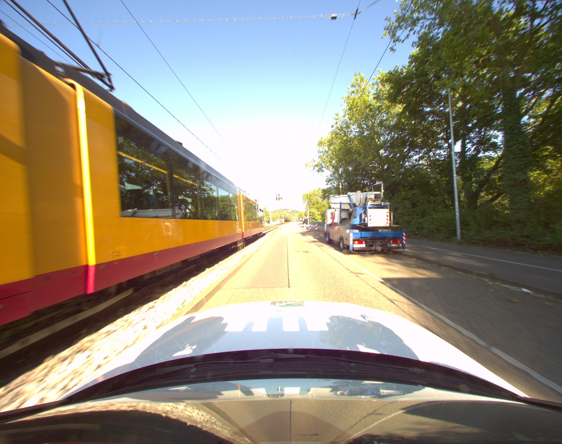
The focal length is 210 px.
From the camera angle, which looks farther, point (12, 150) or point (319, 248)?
point (319, 248)

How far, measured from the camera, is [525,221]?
26.7 feet

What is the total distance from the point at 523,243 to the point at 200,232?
11.7 meters

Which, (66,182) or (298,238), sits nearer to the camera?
(66,182)

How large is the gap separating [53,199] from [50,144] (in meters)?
0.64

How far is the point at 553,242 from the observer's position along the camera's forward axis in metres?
7.03

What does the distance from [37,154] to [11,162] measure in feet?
0.98

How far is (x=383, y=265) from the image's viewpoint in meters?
7.19

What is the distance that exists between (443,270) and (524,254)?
12.5 feet

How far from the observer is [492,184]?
37.5 feet

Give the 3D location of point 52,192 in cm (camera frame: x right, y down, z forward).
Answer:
(-270, -33, 245)

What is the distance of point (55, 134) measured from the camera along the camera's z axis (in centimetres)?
253

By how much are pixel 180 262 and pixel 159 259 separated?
4.14ft

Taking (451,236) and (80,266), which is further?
(451,236)

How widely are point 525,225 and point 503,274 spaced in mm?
4797

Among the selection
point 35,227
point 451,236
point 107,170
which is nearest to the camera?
point 35,227

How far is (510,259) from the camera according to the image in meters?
6.79

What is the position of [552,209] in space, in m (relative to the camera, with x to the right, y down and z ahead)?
(10.10, -0.40, 7.93)

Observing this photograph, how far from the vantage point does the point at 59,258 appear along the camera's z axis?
97.6 inches

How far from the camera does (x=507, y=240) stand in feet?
27.9

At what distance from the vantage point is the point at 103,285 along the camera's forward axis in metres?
2.99

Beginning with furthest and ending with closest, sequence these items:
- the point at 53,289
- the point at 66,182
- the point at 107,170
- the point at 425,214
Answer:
the point at 425,214 → the point at 107,170 → the point at 66,182 → the point at 53,289

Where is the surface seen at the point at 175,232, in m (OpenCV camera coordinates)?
(-2.58, 0.28, 4.96)
